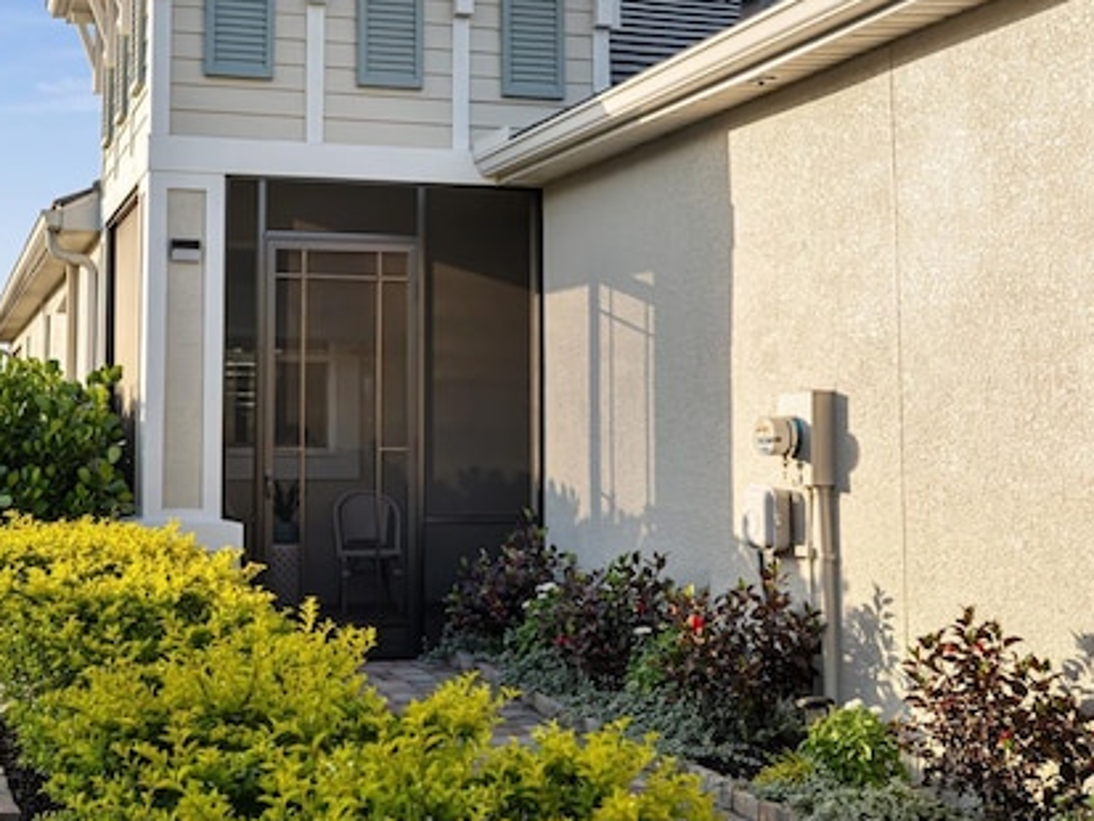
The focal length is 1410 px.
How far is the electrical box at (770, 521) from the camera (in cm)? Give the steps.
Opposite edges: (774, 487), (774, 555)
Physical size ≈ 29.4 cm
Apparent size = 555 - 487 = 68 px
Depth = focal length · physical size / apparent size = 1410 · 29.4 / 68 = 609.6 cm
